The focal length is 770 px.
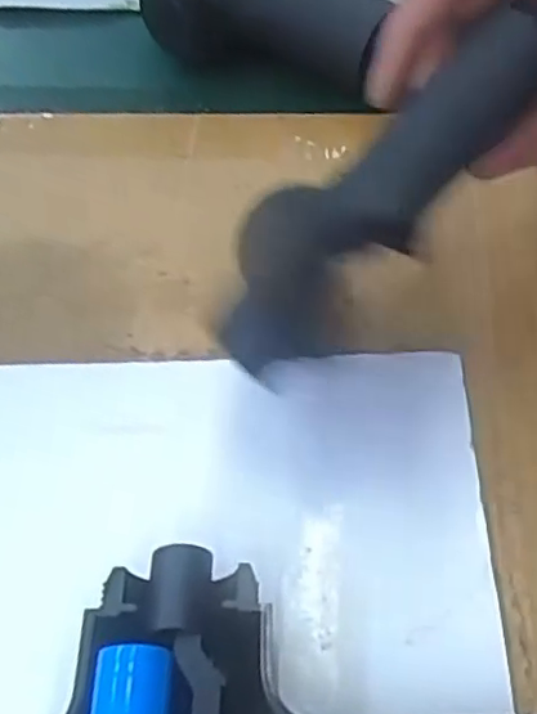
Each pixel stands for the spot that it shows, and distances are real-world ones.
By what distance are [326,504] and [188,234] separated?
13.1 centimetres

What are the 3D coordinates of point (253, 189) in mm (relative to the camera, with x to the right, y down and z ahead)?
(-6, -72, 335)

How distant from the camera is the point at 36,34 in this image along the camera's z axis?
41.4 centimetres

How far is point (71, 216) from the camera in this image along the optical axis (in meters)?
0.335

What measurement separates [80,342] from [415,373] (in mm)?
125

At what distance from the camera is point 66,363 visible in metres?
0.293

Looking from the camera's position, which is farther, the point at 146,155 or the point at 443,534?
the point at 146,155

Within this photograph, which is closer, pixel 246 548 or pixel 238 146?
pixel 246 548

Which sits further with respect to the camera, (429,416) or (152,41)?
(152,41)

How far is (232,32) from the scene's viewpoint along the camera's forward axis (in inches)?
14.45

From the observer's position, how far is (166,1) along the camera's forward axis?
0.365 meters

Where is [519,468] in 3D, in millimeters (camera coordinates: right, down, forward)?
(86, 38, 258)

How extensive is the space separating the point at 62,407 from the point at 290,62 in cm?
20.0

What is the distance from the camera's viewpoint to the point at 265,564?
248 millimetres

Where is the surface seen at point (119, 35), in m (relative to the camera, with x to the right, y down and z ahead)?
(-0.077, -0.167, 0.407)

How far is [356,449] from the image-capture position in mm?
263

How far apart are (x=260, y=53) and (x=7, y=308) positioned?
0.172m

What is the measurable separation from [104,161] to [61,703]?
0.233m

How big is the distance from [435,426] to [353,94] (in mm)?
177

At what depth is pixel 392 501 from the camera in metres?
0.254

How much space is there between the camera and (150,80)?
38.9 cm

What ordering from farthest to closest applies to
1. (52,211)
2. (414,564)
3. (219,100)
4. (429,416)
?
(219,100) → (52,211) → (429,416) → (414,564)

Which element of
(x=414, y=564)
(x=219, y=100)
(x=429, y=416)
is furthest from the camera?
(x=219, y=100)
